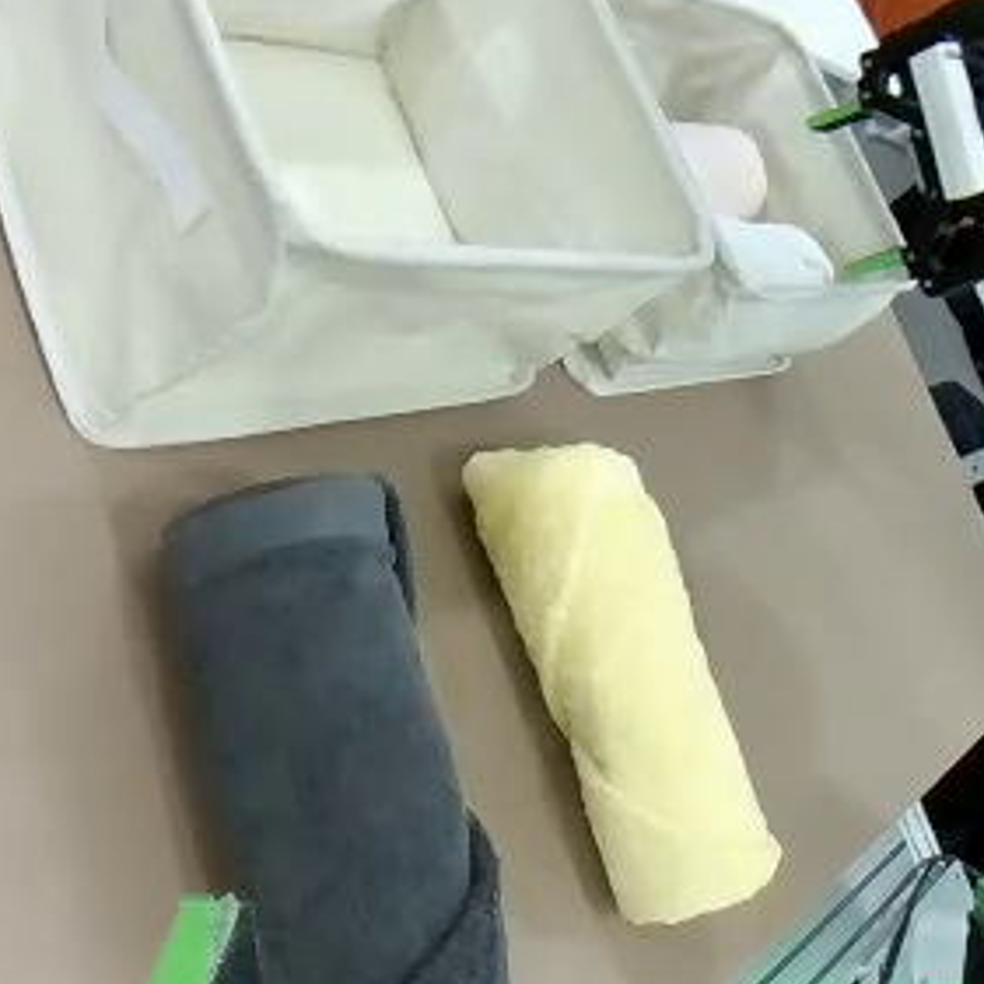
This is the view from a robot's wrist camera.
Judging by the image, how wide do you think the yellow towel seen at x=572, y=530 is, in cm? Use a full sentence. A grasp on the yellow towel seen at x=572, y=530 requires a jaw opening of about 6.9 centimetres.
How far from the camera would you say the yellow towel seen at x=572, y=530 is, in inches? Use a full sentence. The yellow towel seen at x=572, y=530 sits 21.5 inches from the camera.
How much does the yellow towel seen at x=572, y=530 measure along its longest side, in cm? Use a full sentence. Along its longest axis, the yellow towel seen at x=572, y=530 measures 21.2 centimetres.
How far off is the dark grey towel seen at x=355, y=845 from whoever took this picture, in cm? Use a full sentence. From where the picture was taken, the dark grey towel seen at x=355, y=845 is about 38.4 centimetres away.
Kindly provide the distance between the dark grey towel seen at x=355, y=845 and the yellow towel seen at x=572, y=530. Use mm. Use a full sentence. The estimated distance from the yellow towel seen at x=572, y=530 to the dark grey towel seen at x=355, y=845 is 203 millimetres.
